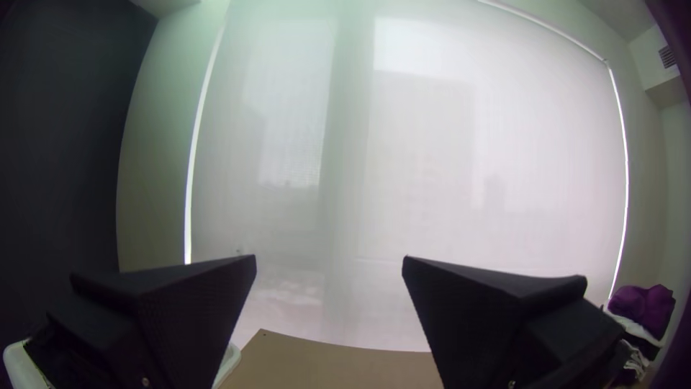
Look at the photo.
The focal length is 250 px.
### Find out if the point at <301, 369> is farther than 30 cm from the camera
Yes.

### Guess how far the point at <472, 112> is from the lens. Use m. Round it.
0.64 m.

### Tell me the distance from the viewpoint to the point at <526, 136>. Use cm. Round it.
60 cm.

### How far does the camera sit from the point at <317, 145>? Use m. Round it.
0.72 m.

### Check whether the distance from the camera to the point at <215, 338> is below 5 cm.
No.

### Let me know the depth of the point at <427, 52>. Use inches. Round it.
26 in.

